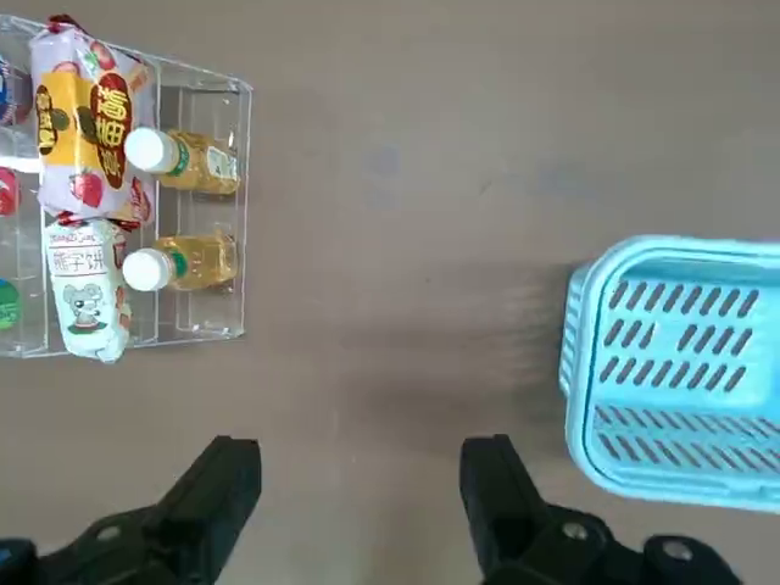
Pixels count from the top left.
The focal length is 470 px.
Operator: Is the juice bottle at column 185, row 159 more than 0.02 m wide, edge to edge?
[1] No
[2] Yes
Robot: [2]
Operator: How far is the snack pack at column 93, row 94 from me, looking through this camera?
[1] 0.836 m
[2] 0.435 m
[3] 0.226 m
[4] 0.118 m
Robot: [2]
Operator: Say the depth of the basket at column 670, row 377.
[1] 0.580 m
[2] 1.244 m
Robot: [1]
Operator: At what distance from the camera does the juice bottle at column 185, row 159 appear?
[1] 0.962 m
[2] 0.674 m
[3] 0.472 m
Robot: [3]
